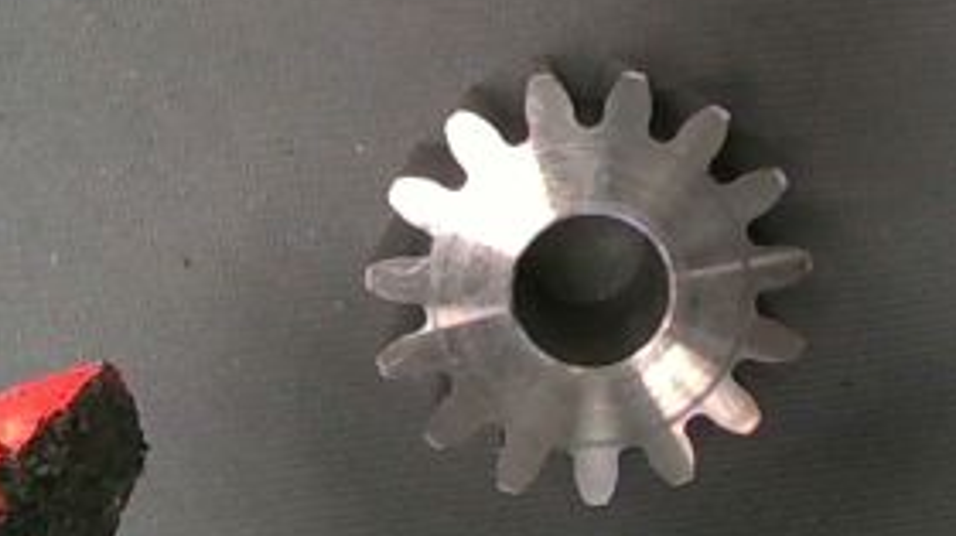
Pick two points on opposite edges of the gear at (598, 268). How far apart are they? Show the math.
Real span ≈ 3.8 cm
Endpoints: (495, 427), (702, 110)
Span in pixels = √((702 - 495)² + (427 - 110)²) = 379 px
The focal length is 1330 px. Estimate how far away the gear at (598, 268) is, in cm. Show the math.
Distance = focal length · real span / span in pixels = 1330 · 3.8 / 379 = 13.3 cm
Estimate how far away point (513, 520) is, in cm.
15.0
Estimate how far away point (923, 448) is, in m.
0.155
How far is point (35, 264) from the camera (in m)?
0.142
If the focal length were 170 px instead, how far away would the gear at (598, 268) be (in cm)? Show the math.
Distance = focal length · real span / span in pixels = 170 · 3.8 / 379 = 1.7 cm
